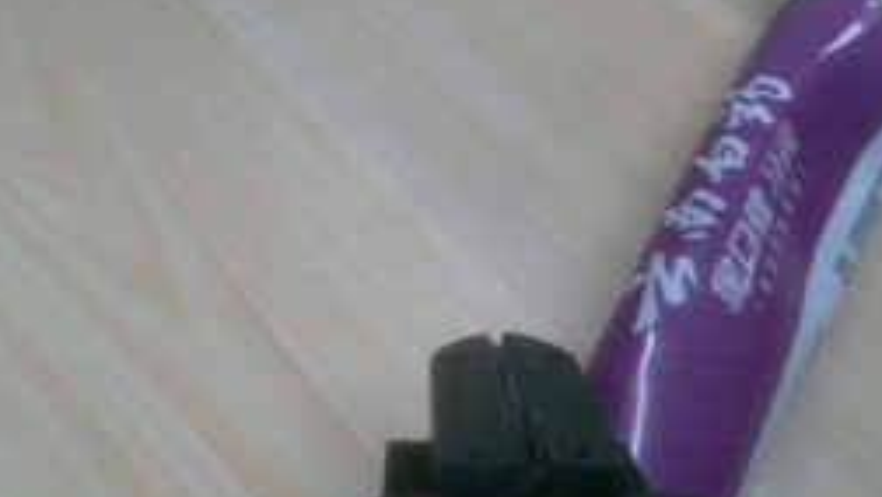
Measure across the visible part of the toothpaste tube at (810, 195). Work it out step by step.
Physical size: about 3.7 cm
Opposite edges: (702, 141), (871, 225)
Apparent size = sqrt((871 - 702)^2 + (225 - 141)^2) = 189 px
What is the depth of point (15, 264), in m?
0.151
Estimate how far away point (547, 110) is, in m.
0.162
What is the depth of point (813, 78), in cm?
14.1
